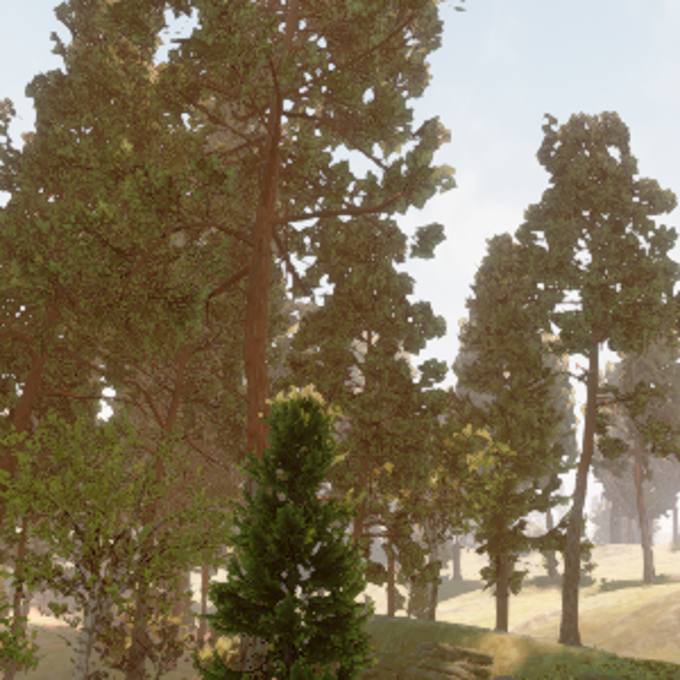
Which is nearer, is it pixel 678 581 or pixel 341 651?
pixel 341 651

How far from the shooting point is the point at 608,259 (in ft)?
135

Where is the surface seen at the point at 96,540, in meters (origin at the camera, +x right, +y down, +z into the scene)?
(-11.73, 9.55, 33.14)

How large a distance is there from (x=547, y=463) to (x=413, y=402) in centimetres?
2082

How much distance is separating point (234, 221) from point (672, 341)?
25.8 metres

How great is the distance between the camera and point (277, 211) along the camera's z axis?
1767 inches

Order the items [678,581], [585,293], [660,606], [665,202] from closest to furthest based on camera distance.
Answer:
[585,293] < [665,202] < [660,606] < [678,581]

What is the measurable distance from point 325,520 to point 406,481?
64.5ft

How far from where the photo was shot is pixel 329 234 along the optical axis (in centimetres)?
4112

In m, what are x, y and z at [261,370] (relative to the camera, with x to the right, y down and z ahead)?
(-3.56, 1.29, 31.24)

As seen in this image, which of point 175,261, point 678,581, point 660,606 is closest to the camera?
point 175,261

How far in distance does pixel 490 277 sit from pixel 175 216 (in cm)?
3317

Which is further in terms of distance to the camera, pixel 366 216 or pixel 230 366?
pixel 230 366

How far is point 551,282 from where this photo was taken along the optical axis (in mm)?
43791

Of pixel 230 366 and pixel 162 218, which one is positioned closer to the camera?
pixel 162 218

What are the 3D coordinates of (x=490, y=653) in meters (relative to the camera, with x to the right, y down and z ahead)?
(7.11, 15.52, 37.58)

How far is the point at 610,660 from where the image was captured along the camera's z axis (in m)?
35.1

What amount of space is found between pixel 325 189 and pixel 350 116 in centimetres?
672

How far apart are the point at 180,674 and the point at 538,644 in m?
31.3

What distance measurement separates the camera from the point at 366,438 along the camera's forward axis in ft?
119

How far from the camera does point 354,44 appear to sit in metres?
40.4

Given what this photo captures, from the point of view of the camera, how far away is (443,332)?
130ft

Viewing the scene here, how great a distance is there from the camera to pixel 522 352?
4514 centimetres
